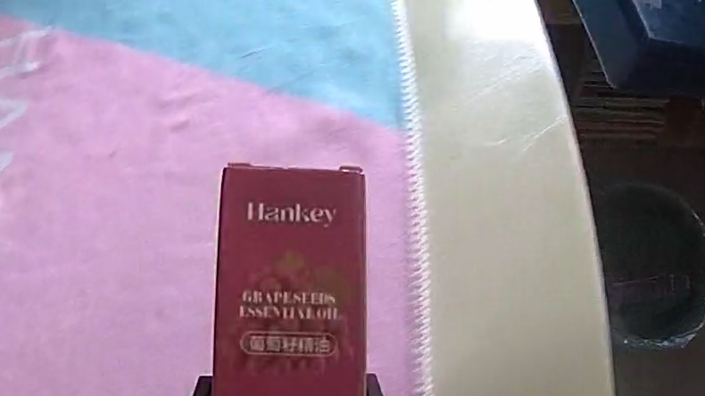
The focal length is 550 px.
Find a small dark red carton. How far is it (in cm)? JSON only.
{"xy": [289, 326], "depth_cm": 10.0}
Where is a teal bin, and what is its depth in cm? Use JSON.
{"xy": [654, 273], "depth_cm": 75.0}
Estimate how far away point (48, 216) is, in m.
0.243
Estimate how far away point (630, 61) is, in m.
0.098
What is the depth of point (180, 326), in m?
0.211
